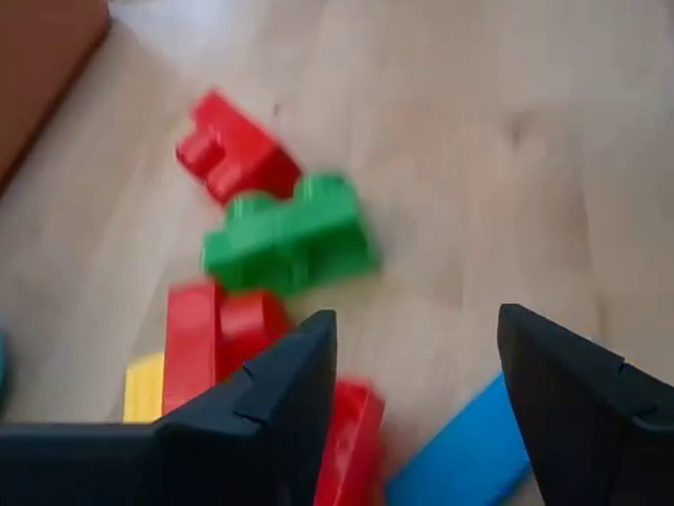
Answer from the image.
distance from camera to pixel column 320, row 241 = 17 centimetres.
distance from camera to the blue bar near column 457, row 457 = 13 centimetres.
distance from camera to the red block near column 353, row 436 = 12 centimetres.
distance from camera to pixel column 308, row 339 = 9 centimetres.
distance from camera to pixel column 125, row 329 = 21 centimetres.
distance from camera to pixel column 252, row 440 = 6 centimetres.
